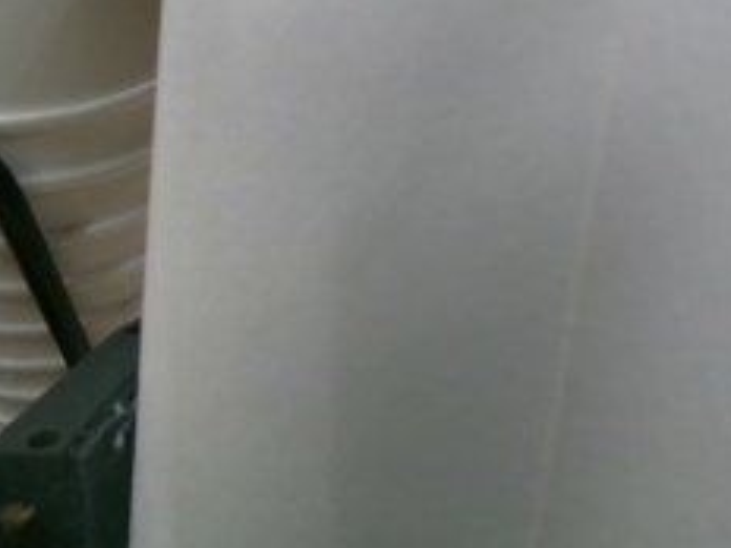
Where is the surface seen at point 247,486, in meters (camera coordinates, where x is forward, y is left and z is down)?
(0.060, 0.010, 0.019)

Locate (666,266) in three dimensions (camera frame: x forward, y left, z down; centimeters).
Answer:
(5.2, -2.4, -0.1)

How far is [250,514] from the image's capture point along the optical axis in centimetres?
6.1

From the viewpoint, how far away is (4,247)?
0.466 feet

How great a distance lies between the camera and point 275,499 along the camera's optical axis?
0.06 meters

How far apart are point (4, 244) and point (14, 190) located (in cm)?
1.8

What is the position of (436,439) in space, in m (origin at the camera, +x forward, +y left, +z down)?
(0.057, -0.006, 0.014)

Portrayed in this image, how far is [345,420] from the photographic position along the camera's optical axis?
2.28 inches

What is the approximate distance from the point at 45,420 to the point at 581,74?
0.06 metres

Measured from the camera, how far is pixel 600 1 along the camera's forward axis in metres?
0.05

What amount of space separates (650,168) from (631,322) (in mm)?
12

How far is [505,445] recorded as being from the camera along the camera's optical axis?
57 millimetres

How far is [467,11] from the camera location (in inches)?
2.05

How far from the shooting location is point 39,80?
4.85 inches

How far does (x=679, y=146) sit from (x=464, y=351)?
2.3cm

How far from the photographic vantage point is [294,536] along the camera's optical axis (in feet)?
0.20

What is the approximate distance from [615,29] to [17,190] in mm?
114

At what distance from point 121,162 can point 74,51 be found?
0.95 inches
